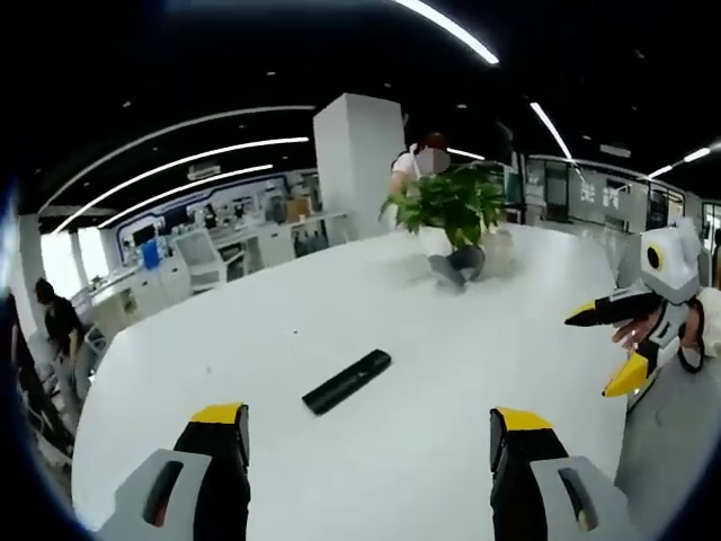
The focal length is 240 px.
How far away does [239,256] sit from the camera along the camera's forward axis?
73.99 inches

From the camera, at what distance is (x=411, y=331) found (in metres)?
0.444

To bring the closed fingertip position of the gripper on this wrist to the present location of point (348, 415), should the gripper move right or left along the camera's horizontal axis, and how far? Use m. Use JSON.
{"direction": "left", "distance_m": 0.030}

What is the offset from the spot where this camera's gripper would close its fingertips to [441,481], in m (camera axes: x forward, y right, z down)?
(0.056, 0.073, 0.150)

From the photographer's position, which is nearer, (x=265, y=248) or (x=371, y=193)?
(x=265, y=248)

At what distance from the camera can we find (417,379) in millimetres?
330

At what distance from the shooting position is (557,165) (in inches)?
156.79

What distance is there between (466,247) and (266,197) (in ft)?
10.070

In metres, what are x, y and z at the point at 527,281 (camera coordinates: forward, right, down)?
(0.572, 0.437, -0.023)

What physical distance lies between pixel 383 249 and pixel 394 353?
2.188ft

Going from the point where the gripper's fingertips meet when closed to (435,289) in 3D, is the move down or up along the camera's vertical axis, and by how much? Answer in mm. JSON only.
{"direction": "up", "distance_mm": 51}

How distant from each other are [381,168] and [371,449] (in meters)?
3.069

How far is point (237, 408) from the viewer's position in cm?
8.4

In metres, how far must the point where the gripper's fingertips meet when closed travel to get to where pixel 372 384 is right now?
0.226

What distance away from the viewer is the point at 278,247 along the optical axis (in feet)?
7.798

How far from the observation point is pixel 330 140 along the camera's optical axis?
2686 mm

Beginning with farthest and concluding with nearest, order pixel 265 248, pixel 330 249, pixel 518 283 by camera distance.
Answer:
pixel 265 248 → pixel 330 249 → pixel 518 283

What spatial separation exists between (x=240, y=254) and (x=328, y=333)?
179.9 cm

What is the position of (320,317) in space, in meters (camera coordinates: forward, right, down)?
(0.531, -0.120, 0.063)

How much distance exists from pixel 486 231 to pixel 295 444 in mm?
645

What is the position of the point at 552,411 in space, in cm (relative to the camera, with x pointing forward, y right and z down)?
(21.8, 23.9, 16.3)

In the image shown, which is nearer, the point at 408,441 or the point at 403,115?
the point at 408,441

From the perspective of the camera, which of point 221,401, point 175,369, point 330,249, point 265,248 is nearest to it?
point 221,401

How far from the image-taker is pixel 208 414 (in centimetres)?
7.6

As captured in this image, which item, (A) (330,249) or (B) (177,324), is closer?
(B) (177,324)

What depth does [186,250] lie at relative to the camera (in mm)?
1471

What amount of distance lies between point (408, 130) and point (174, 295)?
12.603 ft
